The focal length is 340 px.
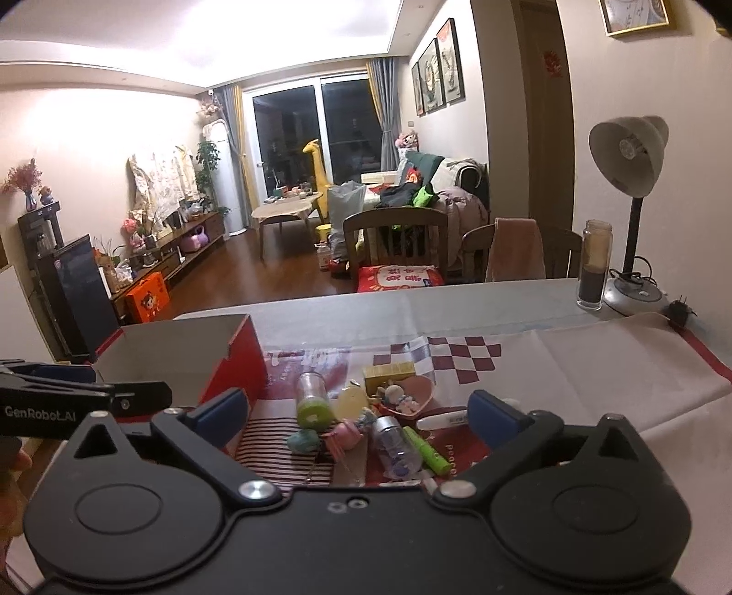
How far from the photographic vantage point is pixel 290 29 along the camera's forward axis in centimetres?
269.1

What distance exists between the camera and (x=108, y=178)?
2330 mm

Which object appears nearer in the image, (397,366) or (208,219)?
(397,366)

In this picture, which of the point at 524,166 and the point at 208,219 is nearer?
the point at 524,166

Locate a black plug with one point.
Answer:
[682,311]

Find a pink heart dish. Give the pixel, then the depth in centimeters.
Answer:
(412, 394), 43.5 centimeters

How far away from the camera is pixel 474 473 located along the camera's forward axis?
62mm

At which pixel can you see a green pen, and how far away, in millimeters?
(430,451), 344 millimeters

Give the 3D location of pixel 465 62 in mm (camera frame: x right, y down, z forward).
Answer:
(740, -1742, 1816)

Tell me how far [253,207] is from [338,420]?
15.898 ft

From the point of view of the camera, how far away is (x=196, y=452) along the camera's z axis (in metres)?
0.066

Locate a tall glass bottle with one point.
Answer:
(595, 266)

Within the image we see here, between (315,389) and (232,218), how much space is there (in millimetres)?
4733

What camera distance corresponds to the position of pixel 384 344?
0.576m

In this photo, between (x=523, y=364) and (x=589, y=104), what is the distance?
0.988 metres

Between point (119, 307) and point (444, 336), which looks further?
point (119, 307)

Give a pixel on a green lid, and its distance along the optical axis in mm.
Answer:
[315,415], 396 mm

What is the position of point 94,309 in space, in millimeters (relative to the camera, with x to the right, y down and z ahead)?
(-1881, -33, 1898)

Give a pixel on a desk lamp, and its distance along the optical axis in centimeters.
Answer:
(634, 183), 40.0 centimeters

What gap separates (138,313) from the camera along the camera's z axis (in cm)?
232.6

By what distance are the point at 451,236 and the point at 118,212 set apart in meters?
2.890

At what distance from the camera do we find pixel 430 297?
2.307 feet

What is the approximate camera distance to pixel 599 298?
0.567 meters
